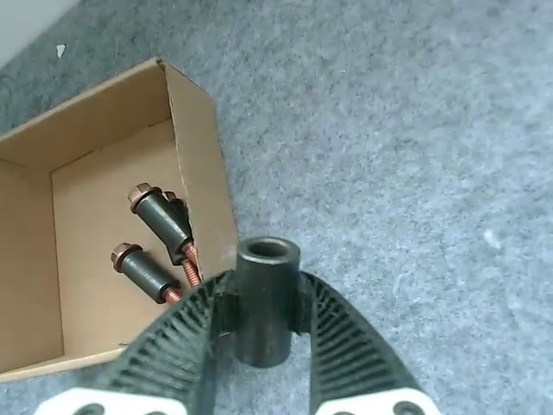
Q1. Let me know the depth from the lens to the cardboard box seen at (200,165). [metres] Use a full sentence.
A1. In this image, the depth of the cardboard box seen at (200,165) is roughly 0.216 m.

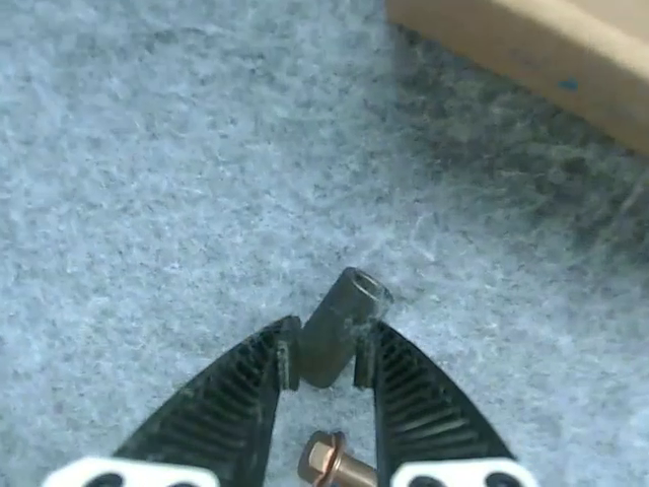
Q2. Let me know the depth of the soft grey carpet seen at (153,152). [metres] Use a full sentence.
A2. In this image, the depth of the soft grey carpet seen at (153,152) is roughly 0.145 m.

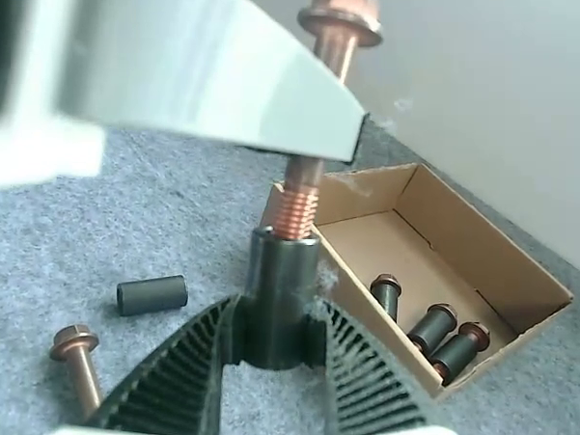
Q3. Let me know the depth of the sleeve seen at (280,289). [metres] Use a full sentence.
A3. In this image, the depth of the sleeve seen at (280,289) is roughly 0.106 m.

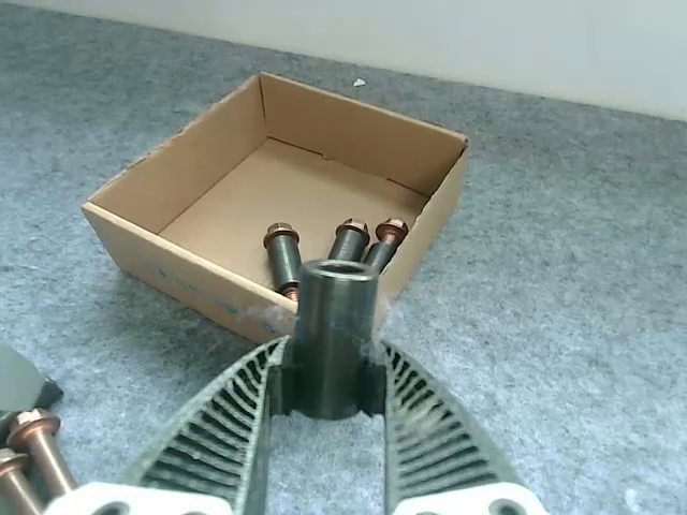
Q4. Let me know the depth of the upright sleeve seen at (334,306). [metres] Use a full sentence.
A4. In this image, the depth of the upright sleeve seen at (334,306) is roughly 0.105 m.

